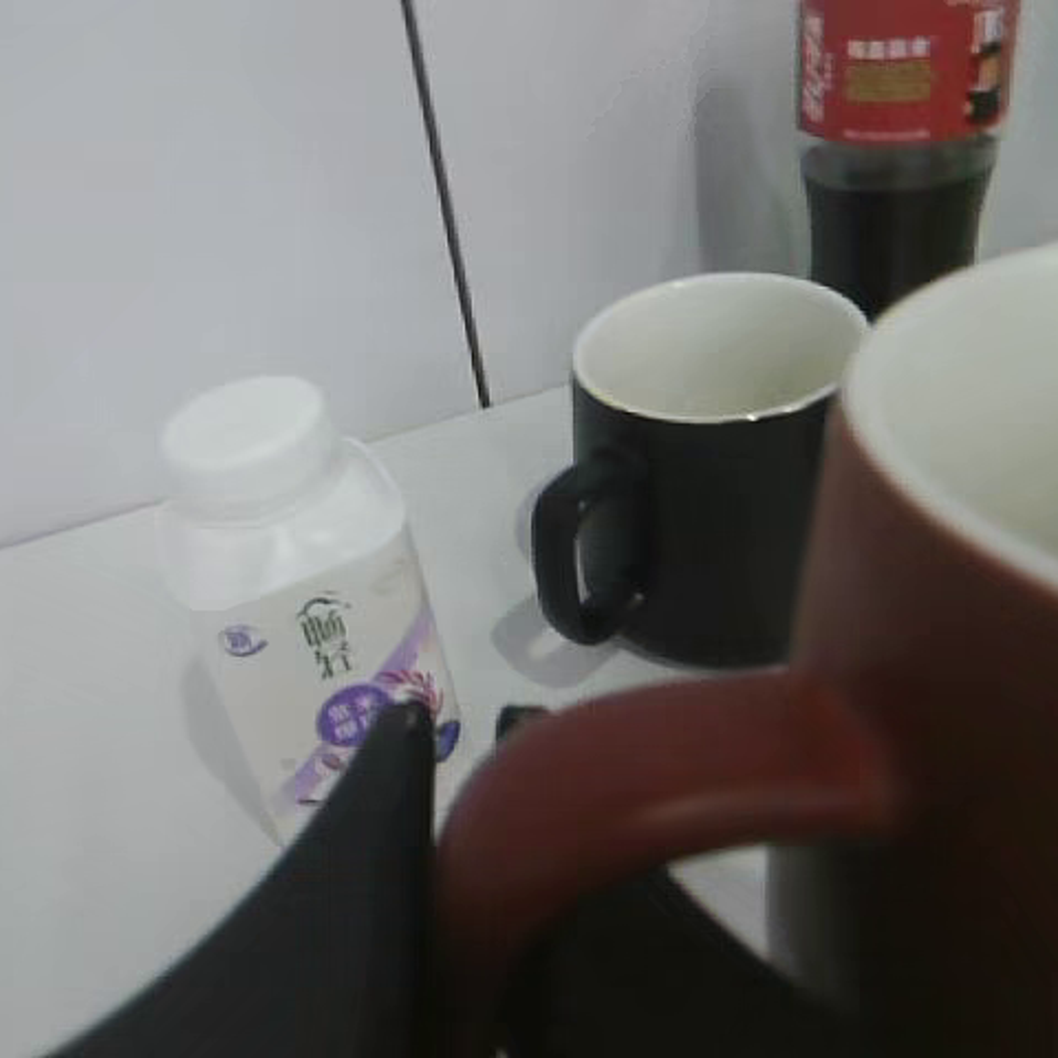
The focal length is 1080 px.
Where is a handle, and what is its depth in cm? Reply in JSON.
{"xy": [677, 770], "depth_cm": 7.6}
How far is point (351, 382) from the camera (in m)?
0.437
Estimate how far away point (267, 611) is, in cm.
23.9
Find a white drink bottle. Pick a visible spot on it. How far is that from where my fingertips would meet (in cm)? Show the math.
Where the fingertips would meet: pixel (457, 777), depth ≈ 12.0 cm
White drink bottle: pixel (292, 594), depth ≈ 24.0 cm
Ahead = object depth − fingertip depth = 24.0 − 12.0 = 12.0 cm
Right of the fingertips ≈ -3.4 cm
Down from the fingertips ≈ -0.9 cm
Distance = √(ahead² + right² + down²) = √(12.0² + (-3.4)² + (-0.9)²) = 12.5 cm
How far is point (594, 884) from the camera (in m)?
0.079
